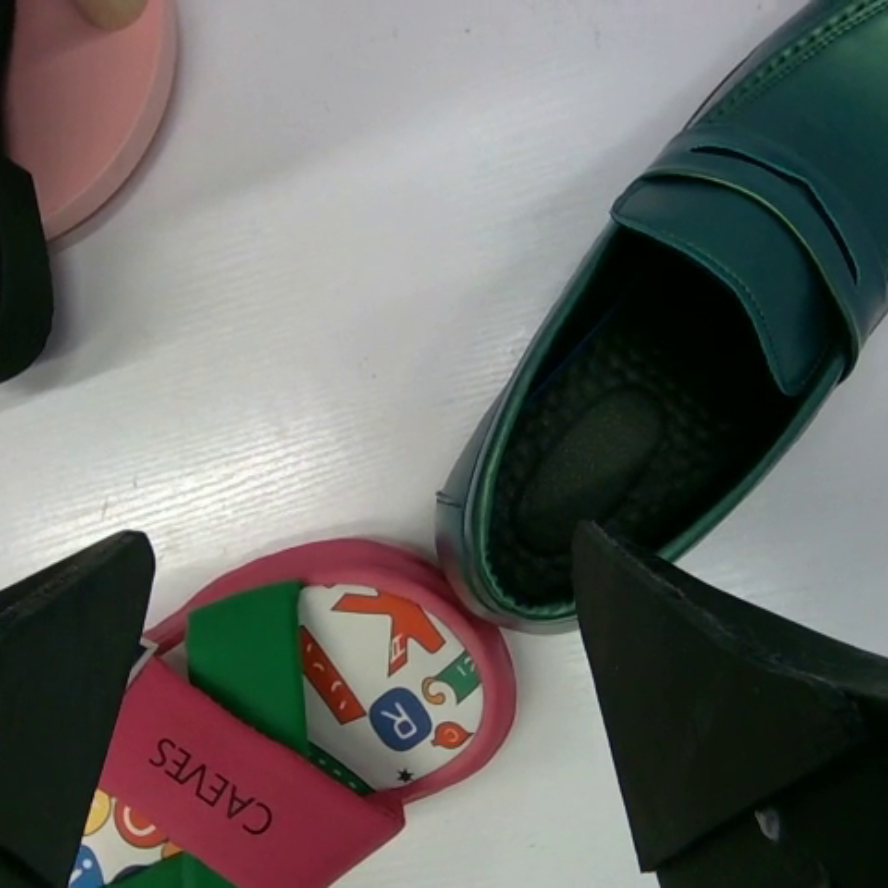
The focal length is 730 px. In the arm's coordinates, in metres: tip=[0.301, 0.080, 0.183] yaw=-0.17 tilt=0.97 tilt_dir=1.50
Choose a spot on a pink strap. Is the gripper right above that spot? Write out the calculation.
Pink strap: pixel (239, 800)
Going straight down, the gripper lands at: (430, 528)
Error right in the image ≈ -0.056 m
Error up in the image ≈ -0.085 m
Image right, in the arm's axes = (cos(yaw), sin(yaw)) = (cos(-0.17), sin(-0.17)) = (0.986, -0.169)
Image up, in the arm's axes = (-sin(yaw), cos(yaw)) = (0.169, 0.986)
Move = error right × image right + error up × image up = -0.056 × (0.986, -0.169) + (-0.085) × (0.169, 0.986) = (-0.070, -0.074) m
Target = tip + move = (0.301, 0.080) + (-0.070, -0.074) = (0.231, 0.006) m
Distance to move = √((-0.070)² + (-0.074)²) = 0.102 m
Lined up (within 0.02 m)? 0.102 ≥ 0.02, so no
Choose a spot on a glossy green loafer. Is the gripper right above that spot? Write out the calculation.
Glossy green loafer: pixel (744, 269)
Going straight down, the gripper lands at: (430, 528)
Error right in the image ≈ 0.098 m
Error up in the image ≈ 0.072 m
Image right, in the arm's axes = (cos(yaw), sin(yaw)) = (cos(-0.17), sin(-0.17)) = (0.986, -0.169)
Image up, in the arm's axes = (-sin(yaw), cos(yaw)) = (0.169, 0.986)
Move = error right × image right + error up × image up = 0.098 × (0.986, -0.169) + 0.072 × (0.169, 0.986) = (0.109, 0.054) m
Target = tip + move = (0.301, 0.080) + (0.109, 0.054) = (0.410, 0.134) m
Distance to move = √(0.109² + 0.054²) = 0.122 m
Lined up (within 0.02 m)? 0.122 ≥ 0.02, so no
